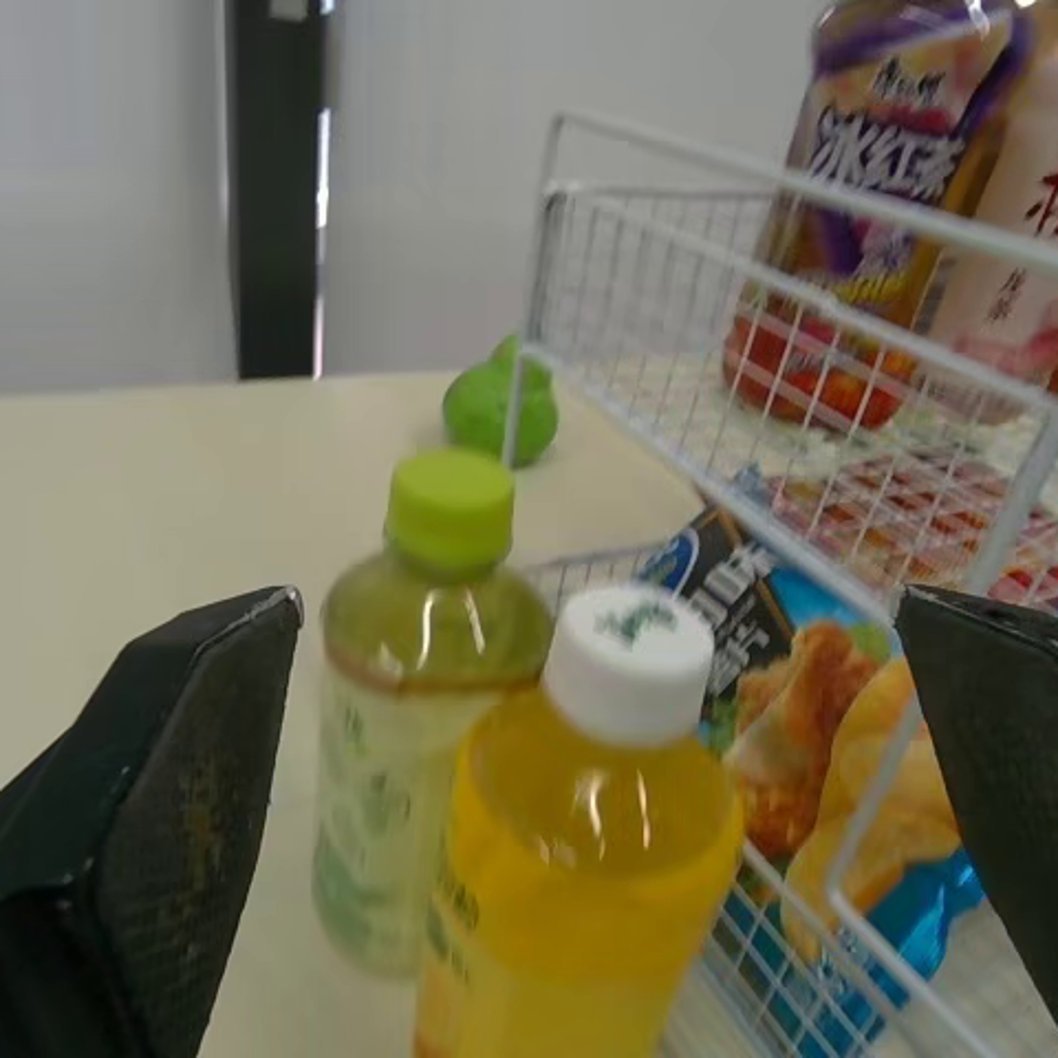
If the robot clears objects from right to left in the image, which does it pick first, the white cap at <633, 649> or the yellow cap at <450, 494>?
the white cap
Which side of the yellow cap at <450, 494> is the white cap at <633, 649> on, left or right?
right
